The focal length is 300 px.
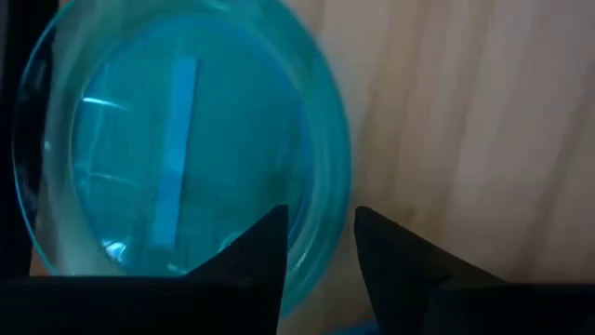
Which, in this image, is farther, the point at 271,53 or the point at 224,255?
the point at 271,53

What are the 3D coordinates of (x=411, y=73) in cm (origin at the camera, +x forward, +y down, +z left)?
(9.9, -3.2, -3.7)

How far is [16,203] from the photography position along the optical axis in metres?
0.14

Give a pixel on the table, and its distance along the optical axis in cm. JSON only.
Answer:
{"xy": [465, 140], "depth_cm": 9.6}

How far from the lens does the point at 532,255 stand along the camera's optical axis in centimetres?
9.4

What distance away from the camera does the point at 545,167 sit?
9.2 cm

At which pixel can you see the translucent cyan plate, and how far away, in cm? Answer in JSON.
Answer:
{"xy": [177, 159], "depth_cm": 12.0}

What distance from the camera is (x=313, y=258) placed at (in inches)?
4.33

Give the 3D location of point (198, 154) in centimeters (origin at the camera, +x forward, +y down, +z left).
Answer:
(11.7, -0.6, 4.0)

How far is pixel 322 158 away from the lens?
10.6cm

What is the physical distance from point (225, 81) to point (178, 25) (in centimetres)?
2.8

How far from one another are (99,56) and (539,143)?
0.16 metres

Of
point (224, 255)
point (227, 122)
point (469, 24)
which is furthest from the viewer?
point (227, 122)

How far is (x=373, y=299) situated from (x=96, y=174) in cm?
12.2

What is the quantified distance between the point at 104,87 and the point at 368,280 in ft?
0.41

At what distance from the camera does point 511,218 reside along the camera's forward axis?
9.5cm

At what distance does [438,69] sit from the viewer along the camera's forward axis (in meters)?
0.10

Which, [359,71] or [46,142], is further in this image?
[46,142]

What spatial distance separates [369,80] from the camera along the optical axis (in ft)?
0.34
